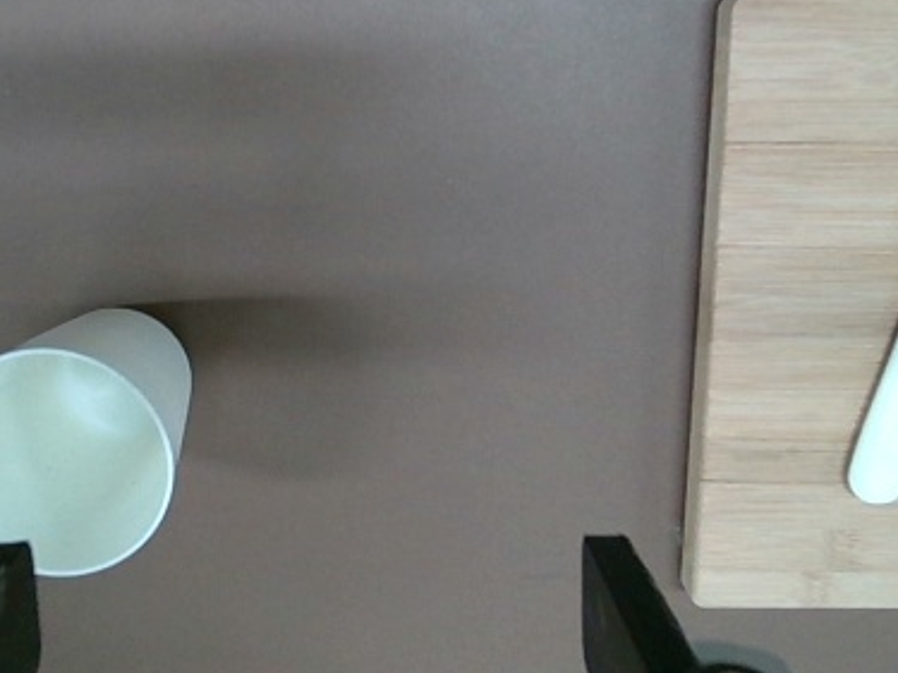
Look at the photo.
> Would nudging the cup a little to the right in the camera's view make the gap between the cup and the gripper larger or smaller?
smaller
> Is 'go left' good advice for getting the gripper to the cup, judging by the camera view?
yes
